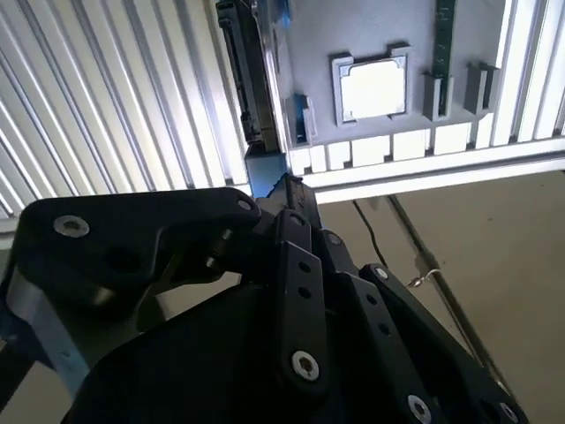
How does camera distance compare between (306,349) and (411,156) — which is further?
(411,156)

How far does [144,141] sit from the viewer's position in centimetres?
34.0

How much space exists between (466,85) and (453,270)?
1269 mm

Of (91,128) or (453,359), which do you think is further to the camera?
(91,128)

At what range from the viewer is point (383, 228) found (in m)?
1.36

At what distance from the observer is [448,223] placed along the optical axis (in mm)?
1284

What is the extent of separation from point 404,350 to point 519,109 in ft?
1.06

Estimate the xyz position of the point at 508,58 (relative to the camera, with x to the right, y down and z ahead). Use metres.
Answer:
(0.190, -0.127, 0.290)

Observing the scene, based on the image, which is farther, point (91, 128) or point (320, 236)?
point (91, 128)

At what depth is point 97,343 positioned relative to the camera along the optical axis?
2.55 inches

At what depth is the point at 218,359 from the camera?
0.220 feet

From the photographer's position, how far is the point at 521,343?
5.197 ft

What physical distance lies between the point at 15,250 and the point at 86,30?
0.949ft

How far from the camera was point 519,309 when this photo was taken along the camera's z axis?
1491 millimetres

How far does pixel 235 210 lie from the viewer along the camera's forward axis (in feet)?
0.35

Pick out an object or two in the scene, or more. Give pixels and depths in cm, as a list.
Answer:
- disk (252, 79): 15.4 cm

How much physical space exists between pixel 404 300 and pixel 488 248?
1.45 meters

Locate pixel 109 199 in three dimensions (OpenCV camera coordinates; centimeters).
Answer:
(-4.2, -0.3, 8.5)
